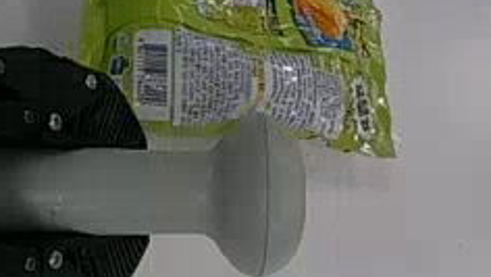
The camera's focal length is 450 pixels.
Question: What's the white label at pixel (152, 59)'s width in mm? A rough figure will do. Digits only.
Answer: 20

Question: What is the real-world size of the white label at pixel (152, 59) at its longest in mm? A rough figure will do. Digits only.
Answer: 53

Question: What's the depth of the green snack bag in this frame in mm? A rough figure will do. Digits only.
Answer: 290

